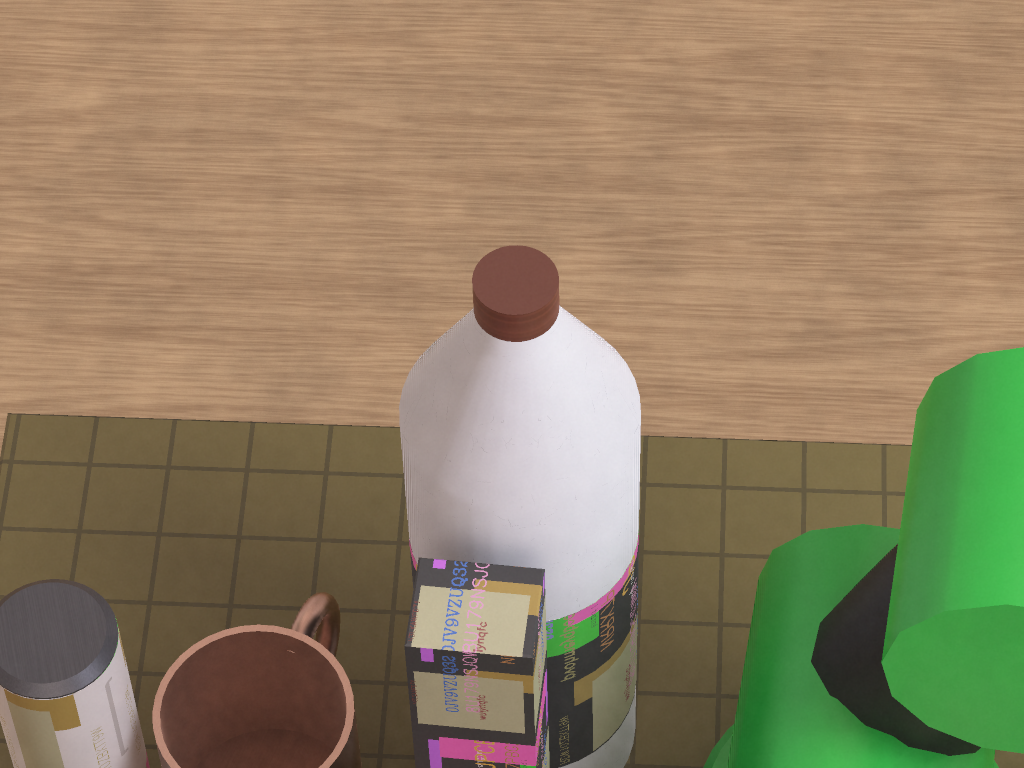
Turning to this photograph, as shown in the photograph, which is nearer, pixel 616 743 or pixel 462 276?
pixel 616 743

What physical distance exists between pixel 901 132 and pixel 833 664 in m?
1.34

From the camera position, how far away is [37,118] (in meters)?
2.56

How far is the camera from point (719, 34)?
8.497 ft

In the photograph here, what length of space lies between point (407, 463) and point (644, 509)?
268mm

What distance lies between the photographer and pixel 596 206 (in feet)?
8.19

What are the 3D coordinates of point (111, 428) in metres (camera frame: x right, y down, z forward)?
(-0.179, 0.020, 1.515)

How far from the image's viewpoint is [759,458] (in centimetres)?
149.9

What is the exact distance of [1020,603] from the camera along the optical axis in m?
1.11

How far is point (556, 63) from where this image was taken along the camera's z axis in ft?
8.45

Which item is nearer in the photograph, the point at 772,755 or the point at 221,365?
the point at 772,755

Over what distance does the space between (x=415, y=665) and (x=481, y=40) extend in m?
1.43

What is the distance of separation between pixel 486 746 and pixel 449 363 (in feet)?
0.49

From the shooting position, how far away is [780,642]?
127.0 centimetres

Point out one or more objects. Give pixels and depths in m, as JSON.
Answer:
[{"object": "mug", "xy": [261, 698], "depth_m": 1.400}]

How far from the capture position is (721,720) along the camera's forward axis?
4.670 feet

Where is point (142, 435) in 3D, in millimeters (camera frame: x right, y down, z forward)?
(-165, 23, 1513)

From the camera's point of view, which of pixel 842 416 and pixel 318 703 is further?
pixel 842 416
